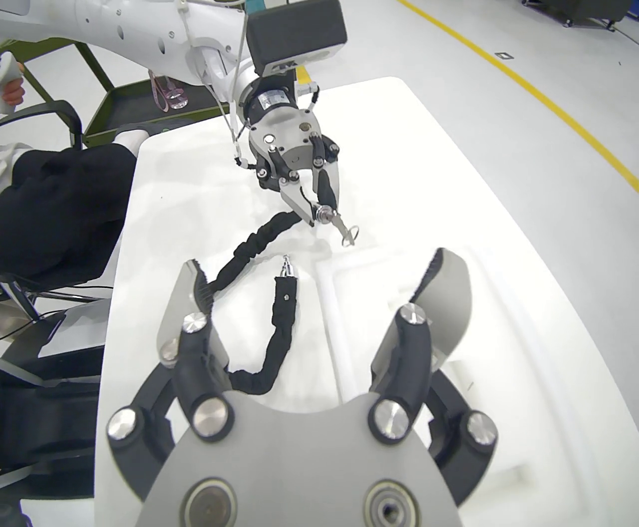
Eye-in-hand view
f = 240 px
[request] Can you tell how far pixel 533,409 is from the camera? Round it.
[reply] 20cm.
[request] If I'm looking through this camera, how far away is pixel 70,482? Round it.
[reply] 44cm.
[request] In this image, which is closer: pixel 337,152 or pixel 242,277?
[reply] Pixel 337,152.
